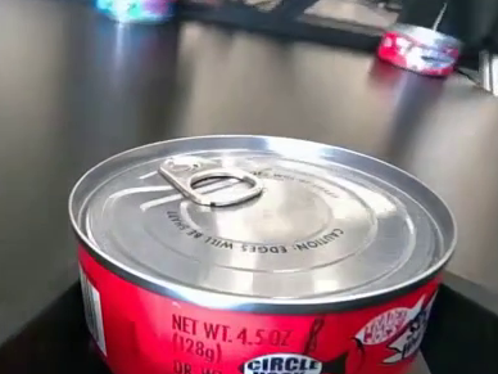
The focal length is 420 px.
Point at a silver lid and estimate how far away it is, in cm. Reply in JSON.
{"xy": [241, 220], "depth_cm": 9.0}
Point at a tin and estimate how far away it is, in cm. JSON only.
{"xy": [415, 48], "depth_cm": 43.7}
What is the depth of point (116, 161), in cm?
10.7
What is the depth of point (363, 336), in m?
0.07
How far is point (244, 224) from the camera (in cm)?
8.9
